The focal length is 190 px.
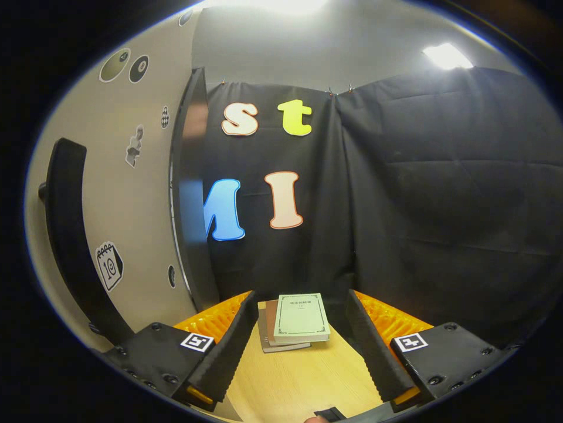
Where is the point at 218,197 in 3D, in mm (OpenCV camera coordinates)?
(-259, -67, 733)

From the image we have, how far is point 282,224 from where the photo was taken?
0.803 meters

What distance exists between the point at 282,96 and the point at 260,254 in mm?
922

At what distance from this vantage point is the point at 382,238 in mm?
683

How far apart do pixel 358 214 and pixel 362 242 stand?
0.138m

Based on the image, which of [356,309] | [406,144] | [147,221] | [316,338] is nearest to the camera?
[356,309]

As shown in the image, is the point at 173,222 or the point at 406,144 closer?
the point at 173,222

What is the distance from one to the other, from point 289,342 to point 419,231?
63.1 cm

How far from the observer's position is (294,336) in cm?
42.5

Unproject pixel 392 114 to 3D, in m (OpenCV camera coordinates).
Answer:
(0.464, -0.488, 0.603)

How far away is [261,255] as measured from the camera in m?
0.773

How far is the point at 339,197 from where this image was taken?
0.809 metres

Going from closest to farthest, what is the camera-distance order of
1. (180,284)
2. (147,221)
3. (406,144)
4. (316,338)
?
(147,221), (180,284), (316,338), (406,144)

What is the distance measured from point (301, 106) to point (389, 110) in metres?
0.461

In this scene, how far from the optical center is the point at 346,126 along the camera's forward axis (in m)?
0.813

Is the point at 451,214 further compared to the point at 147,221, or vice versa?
the point at 451,214

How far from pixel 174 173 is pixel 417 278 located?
33.91 inches

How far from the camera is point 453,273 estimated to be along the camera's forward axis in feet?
1.397

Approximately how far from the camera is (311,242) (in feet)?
2.694

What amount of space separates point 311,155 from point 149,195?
739 millimetres

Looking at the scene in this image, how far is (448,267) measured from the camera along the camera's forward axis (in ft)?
1.474

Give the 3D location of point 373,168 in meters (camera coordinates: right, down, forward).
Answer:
(0.386, -0.213, 0.710)

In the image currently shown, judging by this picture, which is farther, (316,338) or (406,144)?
(406,144)
